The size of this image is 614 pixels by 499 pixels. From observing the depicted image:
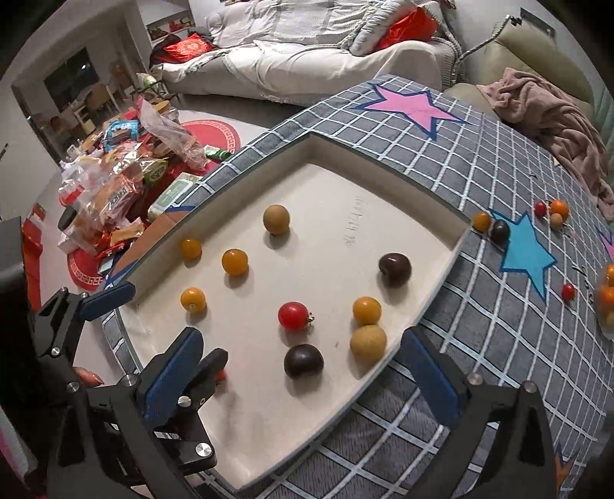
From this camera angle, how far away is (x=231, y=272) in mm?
198

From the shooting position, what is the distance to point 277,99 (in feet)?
3.66

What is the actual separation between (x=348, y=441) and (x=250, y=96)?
1.71 meters

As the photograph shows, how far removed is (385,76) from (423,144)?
1.040ft

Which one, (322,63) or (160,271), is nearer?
(160,271)

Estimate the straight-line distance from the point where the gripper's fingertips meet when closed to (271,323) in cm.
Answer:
6.1

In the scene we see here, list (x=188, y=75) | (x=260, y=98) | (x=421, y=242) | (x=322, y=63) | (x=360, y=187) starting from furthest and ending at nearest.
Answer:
1. (x=188, y=75)
2. (x=260, y=98)
3. (x=322, y=63)
4. (x=360, y=187)
5. (x=421, y=242)

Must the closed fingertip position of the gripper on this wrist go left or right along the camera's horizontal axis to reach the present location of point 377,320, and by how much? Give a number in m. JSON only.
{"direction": "right", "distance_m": 0.055}

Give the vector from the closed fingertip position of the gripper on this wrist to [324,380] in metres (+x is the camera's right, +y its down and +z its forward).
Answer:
(0.016, 0.051, 0.031)

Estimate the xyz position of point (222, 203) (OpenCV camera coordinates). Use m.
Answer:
(-0.081, -0.061, 0.231)

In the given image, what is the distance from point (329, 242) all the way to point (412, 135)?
0.793ft

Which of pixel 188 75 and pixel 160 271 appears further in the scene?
pixel 188 75

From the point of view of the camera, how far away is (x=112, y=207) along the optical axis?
43.3 centimetres

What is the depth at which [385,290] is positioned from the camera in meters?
0.19

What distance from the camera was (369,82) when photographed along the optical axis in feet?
1.31

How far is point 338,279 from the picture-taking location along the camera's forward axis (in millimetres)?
196

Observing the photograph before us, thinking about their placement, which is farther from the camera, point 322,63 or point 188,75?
point 188,75

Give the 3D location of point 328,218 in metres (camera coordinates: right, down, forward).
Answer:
(0.026, -0.043, 0.227)

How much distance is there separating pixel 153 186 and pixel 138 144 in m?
0.19

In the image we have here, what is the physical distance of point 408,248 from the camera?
0.20 meters

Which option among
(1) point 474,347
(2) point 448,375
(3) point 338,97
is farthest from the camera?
(3) point 338,97

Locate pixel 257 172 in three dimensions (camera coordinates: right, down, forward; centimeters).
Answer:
(-4.7, -9.8, 24.0)

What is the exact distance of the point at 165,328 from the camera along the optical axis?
19.0 cm

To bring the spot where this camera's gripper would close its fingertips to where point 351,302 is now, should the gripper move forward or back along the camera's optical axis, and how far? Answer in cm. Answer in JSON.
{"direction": "forward", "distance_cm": 5.7}

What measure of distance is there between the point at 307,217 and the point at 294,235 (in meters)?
0.03

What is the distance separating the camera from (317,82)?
885 mm

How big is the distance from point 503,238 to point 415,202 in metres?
0.11
